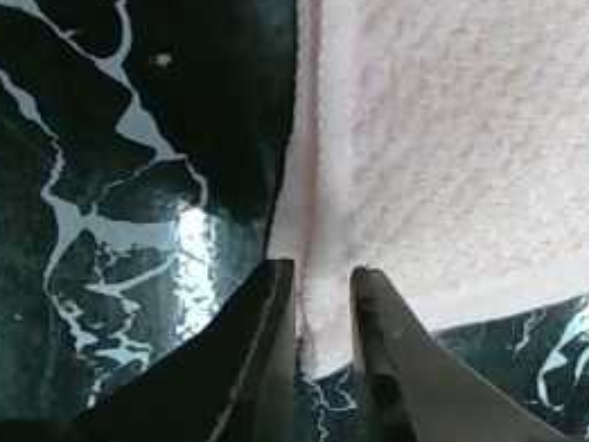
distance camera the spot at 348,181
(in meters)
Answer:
0.152 m.
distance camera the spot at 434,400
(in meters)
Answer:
0.089 m.
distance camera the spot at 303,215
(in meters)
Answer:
0.157 m.
